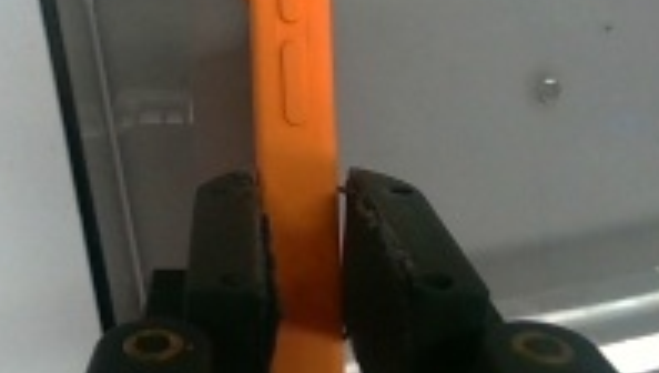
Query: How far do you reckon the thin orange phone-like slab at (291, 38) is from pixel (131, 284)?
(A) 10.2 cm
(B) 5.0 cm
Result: (A) 10.2 cm
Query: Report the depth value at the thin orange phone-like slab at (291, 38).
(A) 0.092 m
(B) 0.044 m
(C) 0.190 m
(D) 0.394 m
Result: (A) 0.092 m
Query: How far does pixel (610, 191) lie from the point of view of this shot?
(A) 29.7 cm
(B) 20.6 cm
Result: (B) 20.6 cm
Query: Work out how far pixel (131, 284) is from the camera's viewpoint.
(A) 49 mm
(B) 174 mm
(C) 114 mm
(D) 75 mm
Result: (B) 174 mm
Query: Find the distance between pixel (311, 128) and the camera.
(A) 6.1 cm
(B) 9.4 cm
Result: (B) 9.4 cm
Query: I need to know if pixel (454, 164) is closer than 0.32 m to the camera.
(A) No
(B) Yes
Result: (B) Yes
